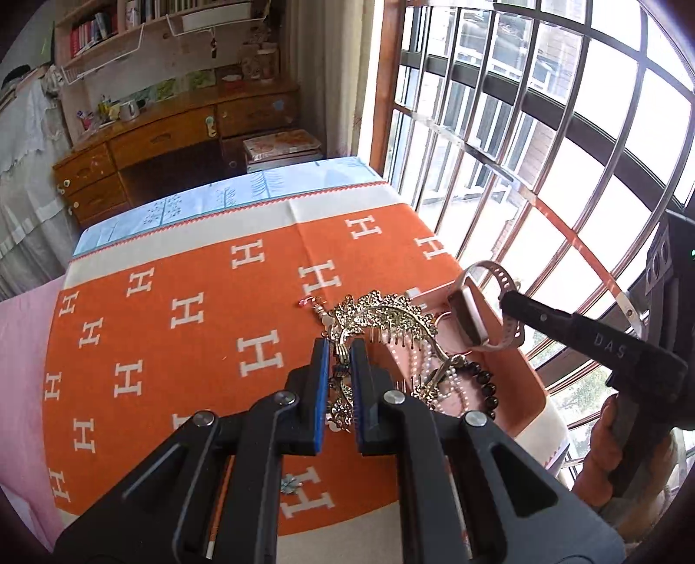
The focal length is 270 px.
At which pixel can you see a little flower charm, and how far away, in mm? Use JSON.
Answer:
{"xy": [289, 483], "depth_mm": 175}

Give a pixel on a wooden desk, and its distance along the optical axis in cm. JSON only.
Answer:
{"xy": [174, 130], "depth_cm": 79.8}

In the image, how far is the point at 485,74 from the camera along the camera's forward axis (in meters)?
0.42

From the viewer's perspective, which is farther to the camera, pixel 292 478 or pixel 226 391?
pixel 226 391

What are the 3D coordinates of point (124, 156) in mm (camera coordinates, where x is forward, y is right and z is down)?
(756, -895, -480)

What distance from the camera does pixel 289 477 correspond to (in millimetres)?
178

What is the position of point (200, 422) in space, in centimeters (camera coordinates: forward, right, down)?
(6.4, -4.3, 4.6)

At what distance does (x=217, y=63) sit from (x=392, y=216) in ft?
4.66

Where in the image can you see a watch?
[467,317]

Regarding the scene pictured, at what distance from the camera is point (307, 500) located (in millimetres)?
169

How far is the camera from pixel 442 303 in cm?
30.3

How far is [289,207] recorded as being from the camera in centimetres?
42.3

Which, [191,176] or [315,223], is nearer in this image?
[315,223]

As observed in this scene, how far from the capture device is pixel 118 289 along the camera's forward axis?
29.8cm

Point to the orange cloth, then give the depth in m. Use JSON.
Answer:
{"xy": [174, 347], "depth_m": 0.255}

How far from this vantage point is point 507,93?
0.40 meters

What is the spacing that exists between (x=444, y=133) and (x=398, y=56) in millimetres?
342

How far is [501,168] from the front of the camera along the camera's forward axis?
19.05 inches

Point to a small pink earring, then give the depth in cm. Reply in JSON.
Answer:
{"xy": [309, 300], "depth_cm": 30.8}

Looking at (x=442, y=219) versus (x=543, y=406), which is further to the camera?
(x=442, y=219)

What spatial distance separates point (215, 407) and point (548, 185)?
0.64m

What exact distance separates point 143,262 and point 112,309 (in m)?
0.09

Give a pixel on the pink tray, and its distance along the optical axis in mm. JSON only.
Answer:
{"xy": [517, 382], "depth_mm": 224}
